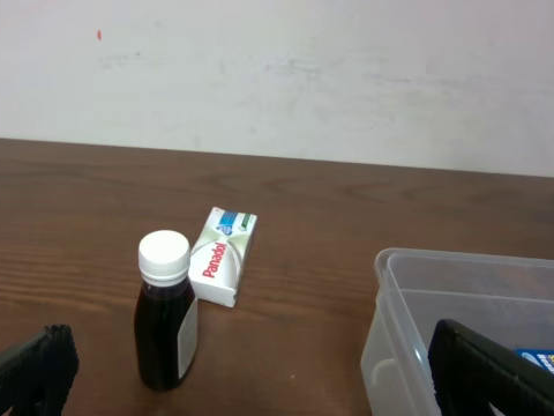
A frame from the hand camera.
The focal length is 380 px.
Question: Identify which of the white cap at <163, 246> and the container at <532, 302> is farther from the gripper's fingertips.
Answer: the container

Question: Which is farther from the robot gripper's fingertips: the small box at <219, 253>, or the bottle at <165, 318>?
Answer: the small box

